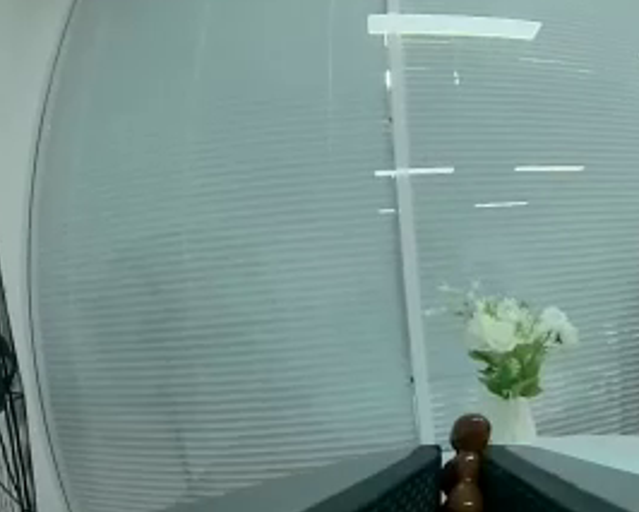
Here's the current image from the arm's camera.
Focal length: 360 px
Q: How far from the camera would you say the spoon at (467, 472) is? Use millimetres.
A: 93
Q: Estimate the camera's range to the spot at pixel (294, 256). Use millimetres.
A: 889
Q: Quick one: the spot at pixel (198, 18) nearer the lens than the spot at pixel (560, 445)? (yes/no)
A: no
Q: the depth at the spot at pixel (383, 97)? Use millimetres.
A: 889
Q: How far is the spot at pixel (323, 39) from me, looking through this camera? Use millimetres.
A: 938
